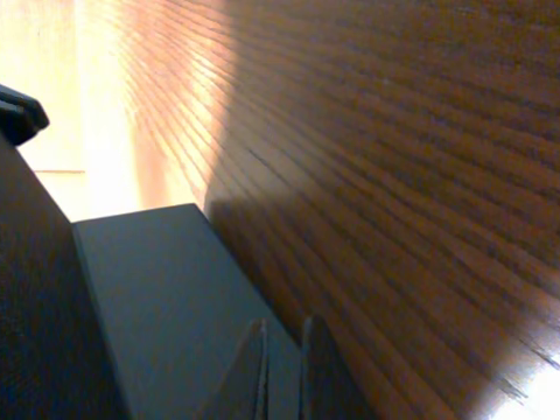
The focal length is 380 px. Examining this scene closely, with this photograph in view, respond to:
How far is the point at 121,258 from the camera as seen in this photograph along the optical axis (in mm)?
204

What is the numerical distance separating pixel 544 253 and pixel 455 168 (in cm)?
3.1

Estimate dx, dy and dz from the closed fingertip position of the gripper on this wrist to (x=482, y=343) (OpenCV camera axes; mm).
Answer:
(61, 3, 14)

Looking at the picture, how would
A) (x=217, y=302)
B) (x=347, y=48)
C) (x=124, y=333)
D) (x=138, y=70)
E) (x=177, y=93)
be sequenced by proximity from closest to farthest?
1. (x=347, y=48)
2. (x=124, y=333)
3. (x=217, y=302)
4. (x=177, y=93)
5. (x=138, y=70)

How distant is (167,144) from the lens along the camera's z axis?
1.063 feet

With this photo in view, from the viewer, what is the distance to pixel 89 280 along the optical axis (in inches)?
7.30

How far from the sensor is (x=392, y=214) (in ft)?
0.426

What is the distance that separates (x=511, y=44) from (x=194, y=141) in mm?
214

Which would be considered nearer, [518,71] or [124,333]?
[518,71]

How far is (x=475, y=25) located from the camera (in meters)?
0.100

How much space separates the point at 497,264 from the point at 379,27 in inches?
3.21

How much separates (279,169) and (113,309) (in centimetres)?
10.2

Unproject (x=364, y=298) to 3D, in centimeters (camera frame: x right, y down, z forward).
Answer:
(3.2, 3.4, 14.6)

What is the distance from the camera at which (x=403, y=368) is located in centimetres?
13.4

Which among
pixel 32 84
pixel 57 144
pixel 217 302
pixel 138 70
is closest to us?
pixel 217 302

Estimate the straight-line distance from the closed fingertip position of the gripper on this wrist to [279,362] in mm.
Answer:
82

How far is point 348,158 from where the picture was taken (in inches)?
5.68

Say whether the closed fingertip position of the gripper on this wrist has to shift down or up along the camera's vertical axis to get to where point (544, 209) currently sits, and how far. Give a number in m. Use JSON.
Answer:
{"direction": "up", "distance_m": 0.035}

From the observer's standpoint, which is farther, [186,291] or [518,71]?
[186,291]

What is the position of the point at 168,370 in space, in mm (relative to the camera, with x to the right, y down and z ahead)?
(-45, 65, 151)

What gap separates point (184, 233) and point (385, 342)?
142 mm

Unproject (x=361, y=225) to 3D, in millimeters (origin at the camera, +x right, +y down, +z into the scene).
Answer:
(30, 6, 143)

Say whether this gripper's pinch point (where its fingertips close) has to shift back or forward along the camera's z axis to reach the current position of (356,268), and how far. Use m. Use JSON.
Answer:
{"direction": "forward", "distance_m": 0.053}

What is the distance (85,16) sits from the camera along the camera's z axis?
60.8 centimetres

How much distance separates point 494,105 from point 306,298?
4.44 inches

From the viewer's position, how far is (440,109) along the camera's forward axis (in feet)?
0.363
